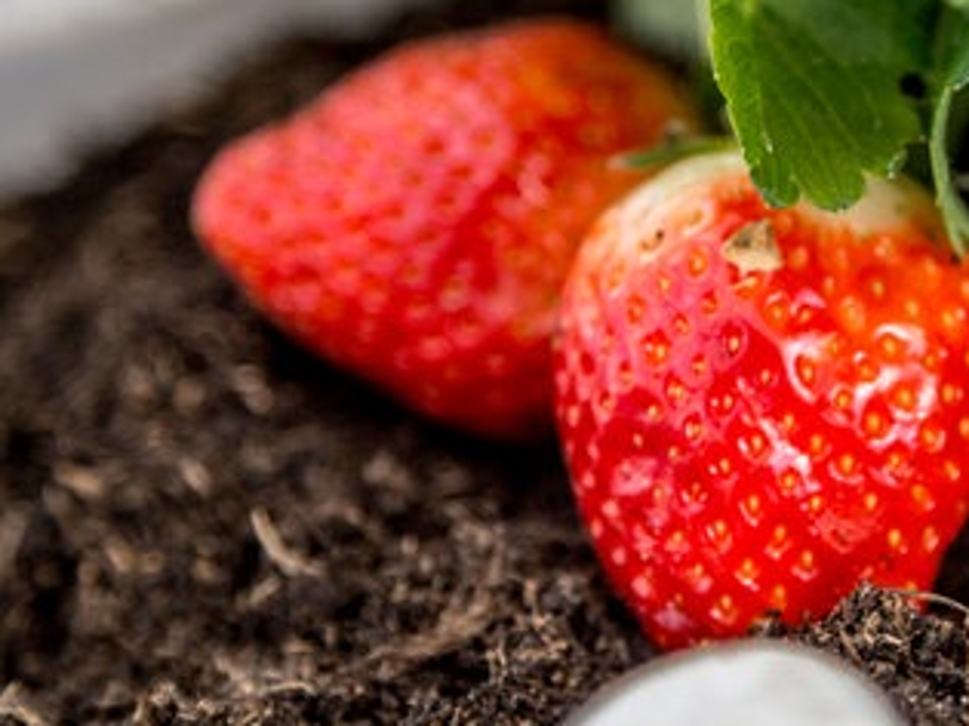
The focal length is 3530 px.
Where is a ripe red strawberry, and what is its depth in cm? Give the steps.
Location: (773, 395)
Edge pixels: (656, 641), (872, 186)
Size in the image = √((872 - 656)² + (641 - 186)²) = 504 px
True size ≈ 4.3 cm
Depth = focal length × true size / size in the image = 3530 × 4.3 / 504 = 30.1 cm
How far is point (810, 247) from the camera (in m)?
0.30
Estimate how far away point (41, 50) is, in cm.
46.8
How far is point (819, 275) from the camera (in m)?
0.30
